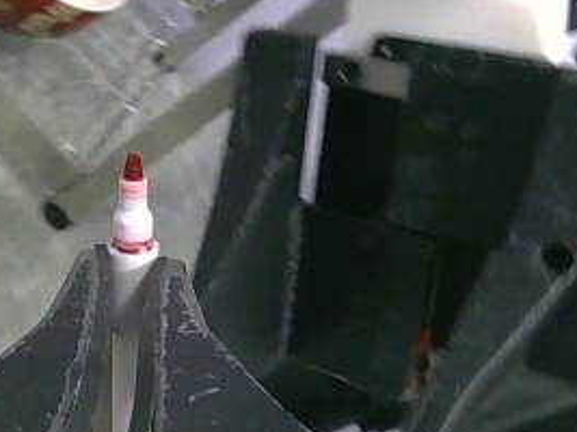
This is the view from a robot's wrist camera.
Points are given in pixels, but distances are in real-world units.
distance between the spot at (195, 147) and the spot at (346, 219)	502 mm.
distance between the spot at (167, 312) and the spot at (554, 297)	107 mm.
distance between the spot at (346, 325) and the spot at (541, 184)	74 mm.
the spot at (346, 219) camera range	244 mm.
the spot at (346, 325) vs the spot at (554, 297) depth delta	57 mm.
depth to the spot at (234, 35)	833 mm.
